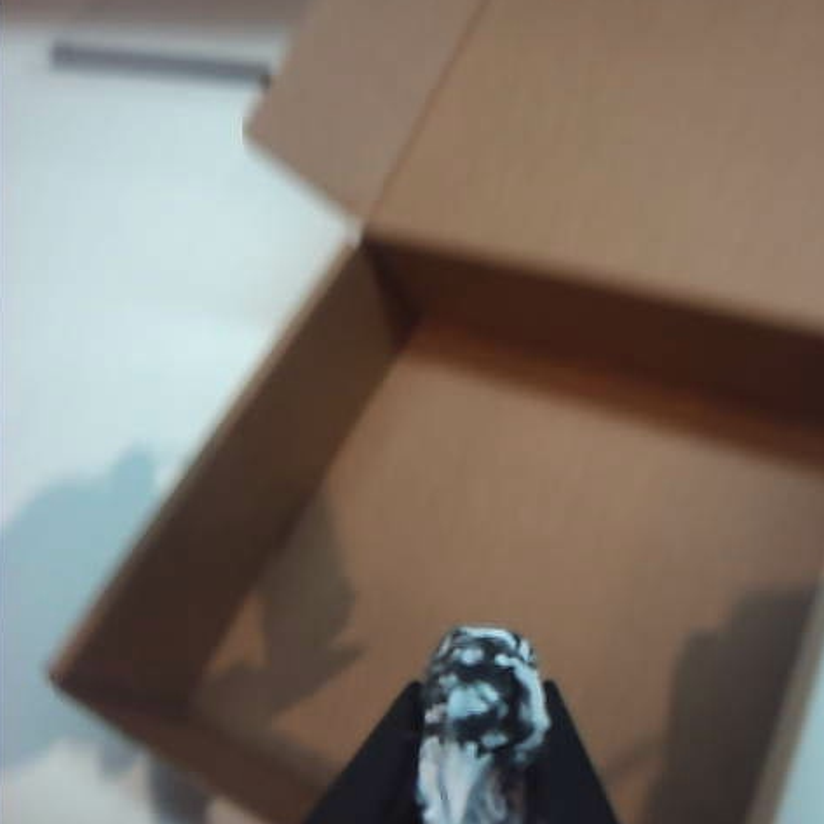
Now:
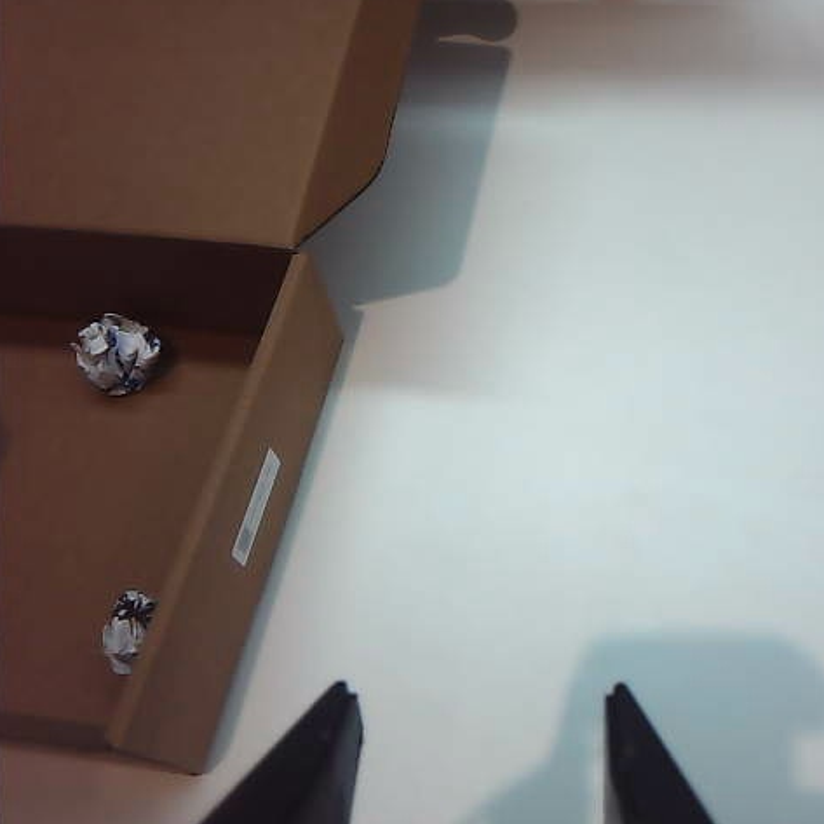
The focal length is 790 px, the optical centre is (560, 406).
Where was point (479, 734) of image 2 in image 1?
out of view
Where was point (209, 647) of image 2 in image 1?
out of view
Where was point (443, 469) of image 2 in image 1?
out of view
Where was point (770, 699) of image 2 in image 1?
out of view
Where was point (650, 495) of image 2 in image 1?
out of view
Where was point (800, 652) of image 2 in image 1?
out of view
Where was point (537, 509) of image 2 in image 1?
out of view
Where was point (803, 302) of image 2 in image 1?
out of view
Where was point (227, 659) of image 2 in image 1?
out of view
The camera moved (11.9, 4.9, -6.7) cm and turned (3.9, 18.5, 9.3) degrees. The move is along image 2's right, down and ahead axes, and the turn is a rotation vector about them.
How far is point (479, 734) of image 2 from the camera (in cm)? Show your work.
Same point in image 1: out of view, so can't triangulate
Estimated depth ≈ 28.0 cm
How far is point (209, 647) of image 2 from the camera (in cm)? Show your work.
Same point in image 1: out of view, so can't triangulate
Estimated depth ≈ 26.9 cm
